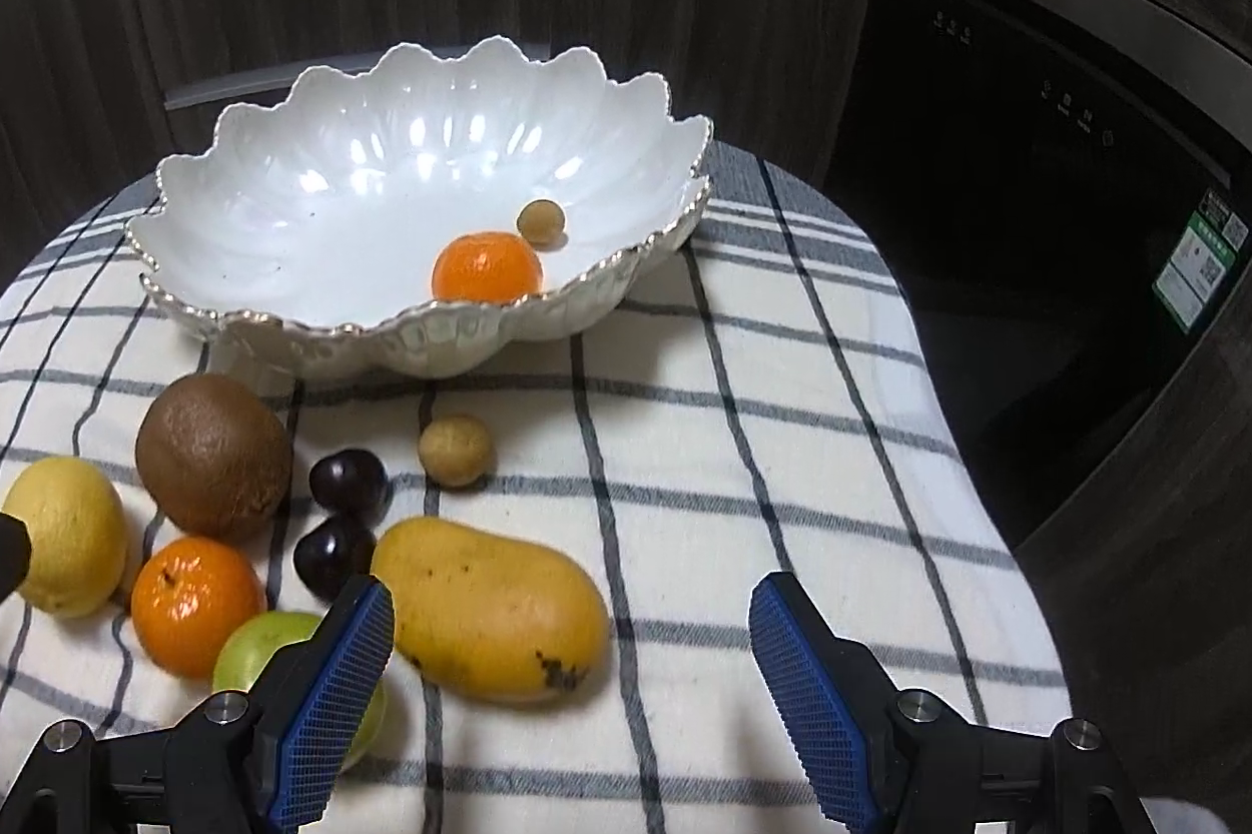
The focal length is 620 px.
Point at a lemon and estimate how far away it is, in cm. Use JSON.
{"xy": [66, 536], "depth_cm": 15.1}
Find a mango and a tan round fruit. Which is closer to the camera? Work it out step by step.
Mango: at (489, 608), depth ~ 15.7 cm
Tan round fruit: at (454, 451), depth ~ 21.0 cm
Compare the depths: 15.7 < 21.0
Answer: mango
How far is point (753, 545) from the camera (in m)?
0.208
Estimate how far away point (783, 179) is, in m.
0.381
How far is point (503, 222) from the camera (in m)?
0.329
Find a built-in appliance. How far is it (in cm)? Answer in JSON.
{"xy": [1063, 160], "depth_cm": 33.1}
